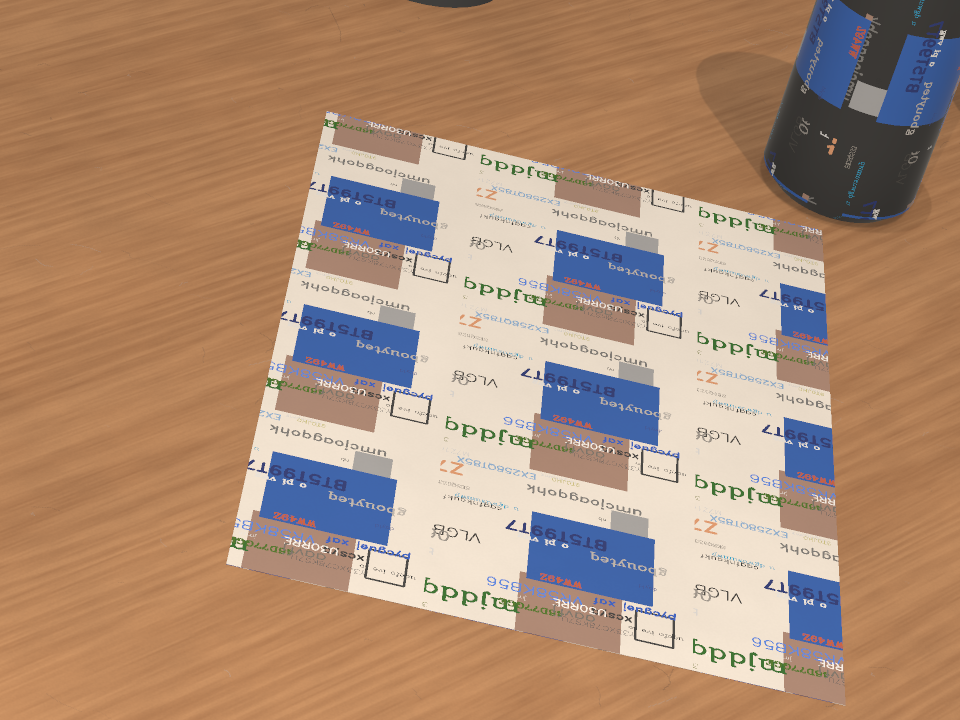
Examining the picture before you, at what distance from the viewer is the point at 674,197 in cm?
122.5

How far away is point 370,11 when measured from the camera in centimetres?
129.2

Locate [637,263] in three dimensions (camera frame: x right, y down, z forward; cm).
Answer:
(6.2, -3.8, 117.8)

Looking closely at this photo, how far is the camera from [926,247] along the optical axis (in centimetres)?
124.1

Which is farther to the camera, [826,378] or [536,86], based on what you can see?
[536,86]

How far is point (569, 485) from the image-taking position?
1049 millimetres

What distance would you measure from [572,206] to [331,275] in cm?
12.7

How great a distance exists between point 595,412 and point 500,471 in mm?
58

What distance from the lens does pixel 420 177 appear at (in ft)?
3.908

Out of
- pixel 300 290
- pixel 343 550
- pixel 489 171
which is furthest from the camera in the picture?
pixel 489 171

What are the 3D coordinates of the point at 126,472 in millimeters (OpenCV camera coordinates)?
(-118, 38, 998)

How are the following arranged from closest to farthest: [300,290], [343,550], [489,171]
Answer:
[343,550], [300,290], [489,171]

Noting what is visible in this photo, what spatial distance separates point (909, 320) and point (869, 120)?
0.084 metres

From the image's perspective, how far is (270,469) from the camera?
101.7 centimetres

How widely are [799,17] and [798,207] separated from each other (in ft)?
0.558

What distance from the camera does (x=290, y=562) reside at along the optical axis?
0.980 meters

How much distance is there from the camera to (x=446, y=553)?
100.3 centimetres

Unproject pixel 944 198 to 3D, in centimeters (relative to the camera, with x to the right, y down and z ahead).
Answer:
(19.9, -6.9, 127.8)

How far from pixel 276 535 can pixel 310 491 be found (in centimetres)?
2.9

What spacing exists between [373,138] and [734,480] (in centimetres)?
23.1

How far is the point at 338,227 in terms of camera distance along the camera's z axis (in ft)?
3.766

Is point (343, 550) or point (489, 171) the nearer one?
point (343, 550)
